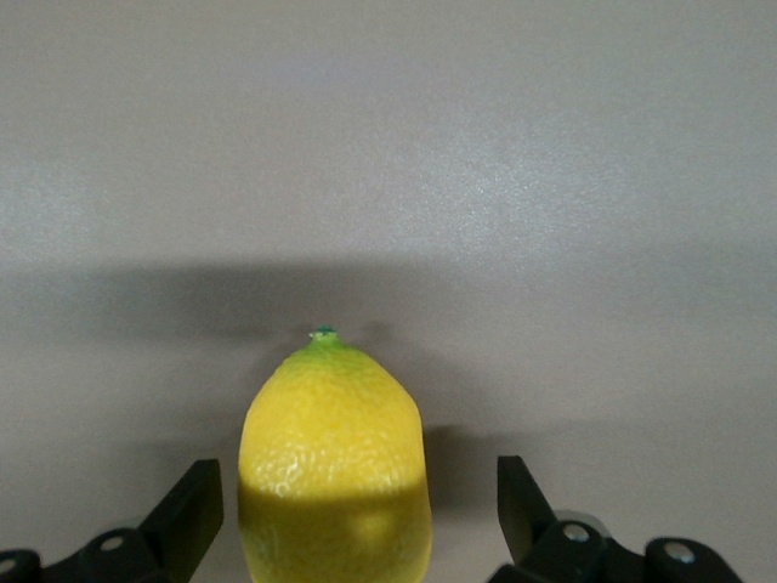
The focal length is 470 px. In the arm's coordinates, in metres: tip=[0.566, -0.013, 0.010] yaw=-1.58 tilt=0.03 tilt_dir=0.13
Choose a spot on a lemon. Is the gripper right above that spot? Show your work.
Lemon: pixel (334, 469)
Spot straight below the gripper: (360, 464)
Gap right in the image ~ -0.004 m
Gap up in the image ~ 0.017 m
Image right, in the arm's axes = (cos(yaw), sin(yaw)) = (cos(-1.58), sin(-1.58)) = (-0.009, -1.000)
Image up, in the arm's axes = (-sin(yaw), cos(yaw)) = (1.000, -0.009)
Move = gap right * image right + gap up * image up = -0.004 * (-0.009, -1.000) + 0.017 * (1.000, -0.009) = (0.017, 0.004) m
New position = tip + move = (0.566, -0.013) + (0.017, 0.004) = (0.583, -0.009) m
Distance to move = sqrt(0.017**2 + 0.004**2) = 0.017 m
Lined up (within 0.02 m)? 0.017 < 0.02, so yes
